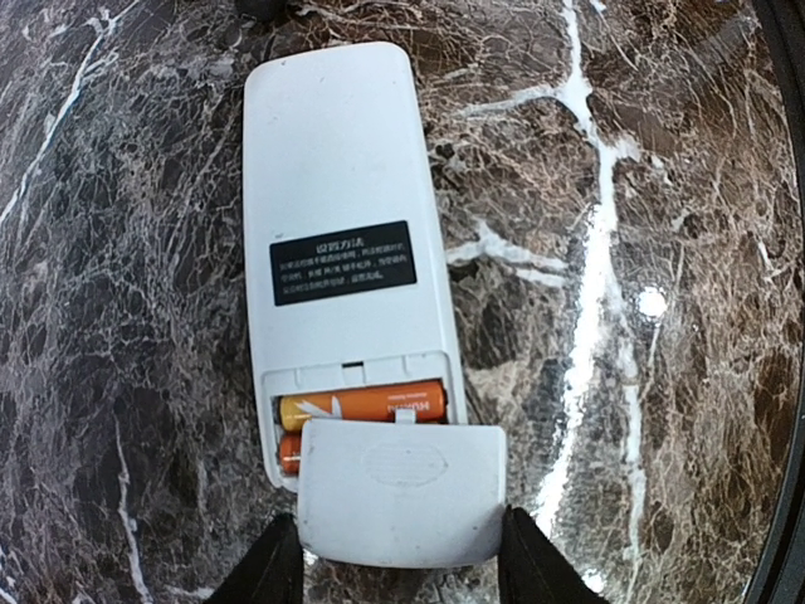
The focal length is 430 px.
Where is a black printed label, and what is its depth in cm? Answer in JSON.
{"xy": [367, 258], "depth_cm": 10.9}
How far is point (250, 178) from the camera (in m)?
0.11
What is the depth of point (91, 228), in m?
0.14
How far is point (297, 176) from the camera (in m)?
0.11
